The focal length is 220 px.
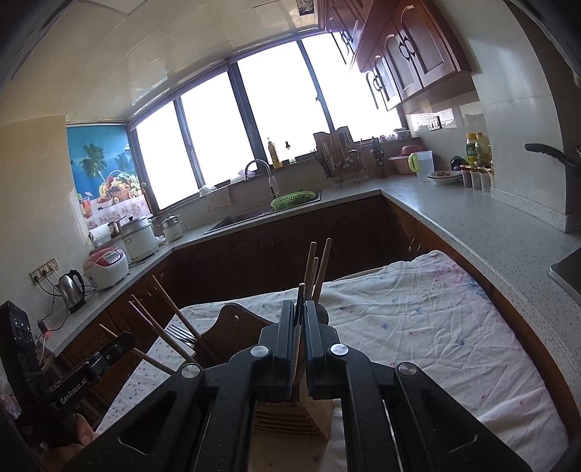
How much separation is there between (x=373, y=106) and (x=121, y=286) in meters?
2.11

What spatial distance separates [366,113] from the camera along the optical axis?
61.32 inches

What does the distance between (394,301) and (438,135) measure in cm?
134.8

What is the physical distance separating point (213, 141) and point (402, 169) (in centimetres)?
164.4

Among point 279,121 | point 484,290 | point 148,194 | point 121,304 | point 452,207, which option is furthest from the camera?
point 148,194

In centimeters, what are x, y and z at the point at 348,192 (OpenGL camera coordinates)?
(31.3, 33.3, -126.0)

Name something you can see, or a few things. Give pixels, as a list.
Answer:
- fork [180,332]
- thin utensil [300,296]

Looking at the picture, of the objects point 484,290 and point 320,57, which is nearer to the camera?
point 484,290

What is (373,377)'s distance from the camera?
61 millimetres

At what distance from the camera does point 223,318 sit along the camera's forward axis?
0.22 meters

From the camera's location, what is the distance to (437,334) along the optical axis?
0.933ft

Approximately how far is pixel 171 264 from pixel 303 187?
1.13 m

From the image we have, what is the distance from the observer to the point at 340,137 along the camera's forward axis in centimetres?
135.6

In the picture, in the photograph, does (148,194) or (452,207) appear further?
(148,194)

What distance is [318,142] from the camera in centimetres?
148.6

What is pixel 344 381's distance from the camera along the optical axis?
64 mm

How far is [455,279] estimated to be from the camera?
37.4cm

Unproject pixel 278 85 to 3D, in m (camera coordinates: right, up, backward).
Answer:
(-0.148, 1.435, -1.569)
